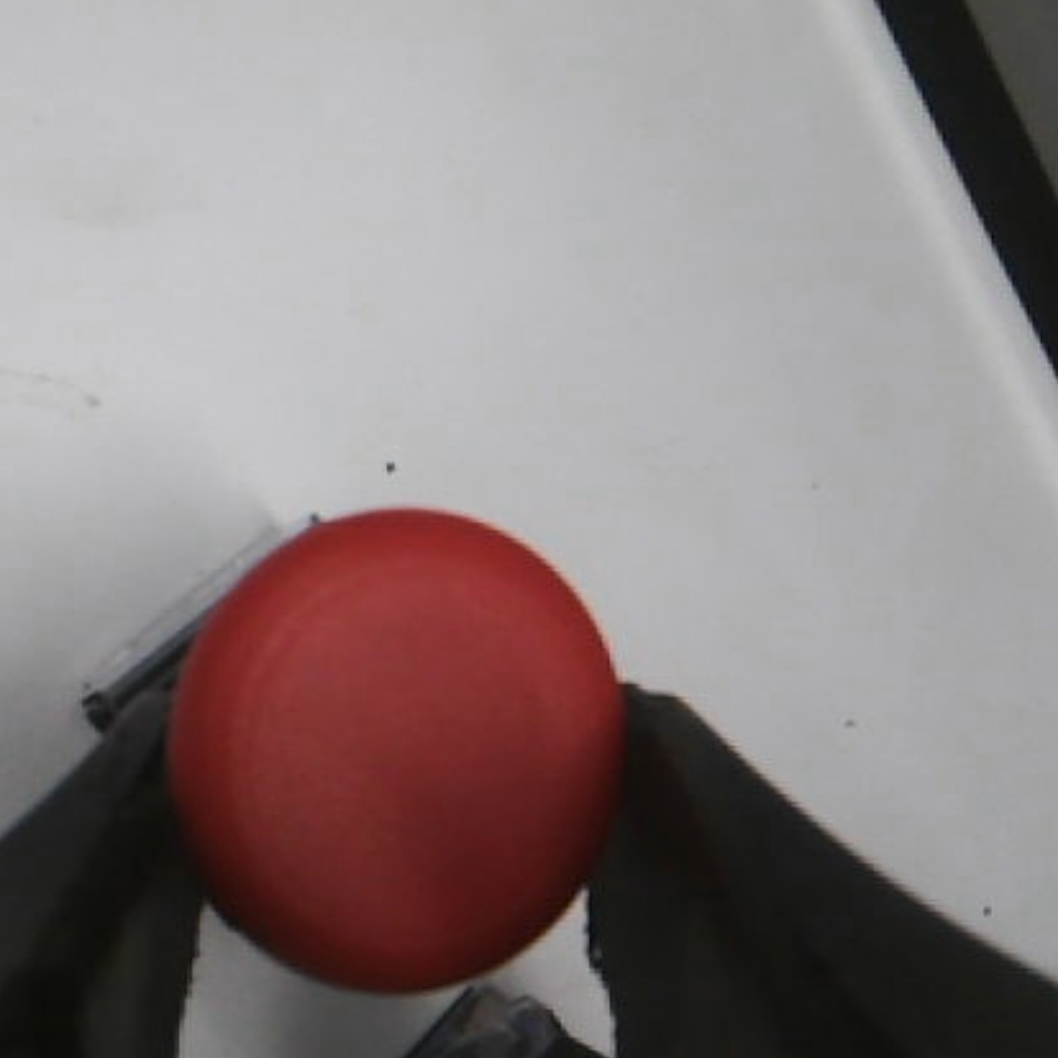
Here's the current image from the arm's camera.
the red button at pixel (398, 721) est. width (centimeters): 4
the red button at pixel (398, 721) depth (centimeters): 10
